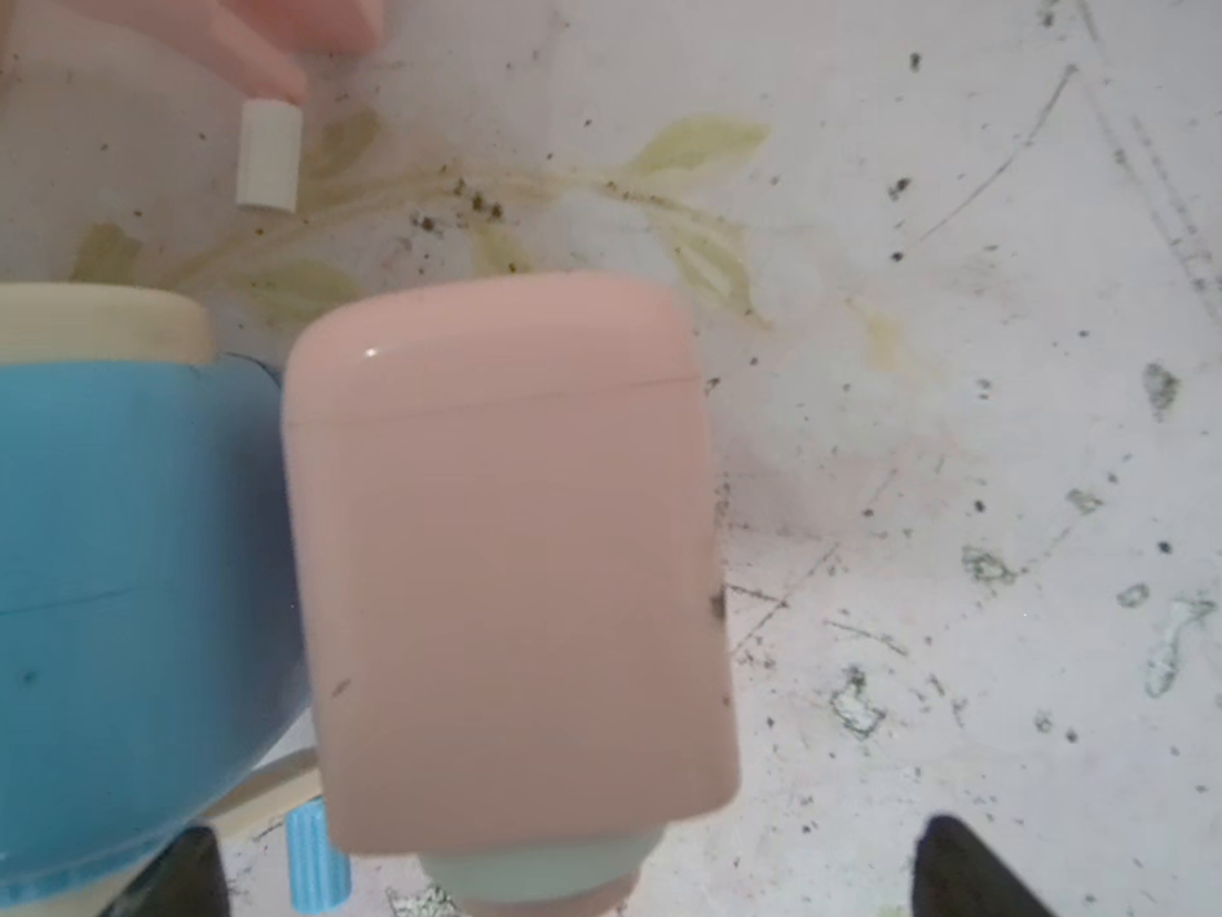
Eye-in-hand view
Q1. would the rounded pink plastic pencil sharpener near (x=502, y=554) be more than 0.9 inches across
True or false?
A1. true

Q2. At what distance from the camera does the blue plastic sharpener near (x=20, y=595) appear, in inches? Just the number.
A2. 3.9

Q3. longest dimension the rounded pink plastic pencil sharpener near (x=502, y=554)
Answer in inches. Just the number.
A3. 2.8

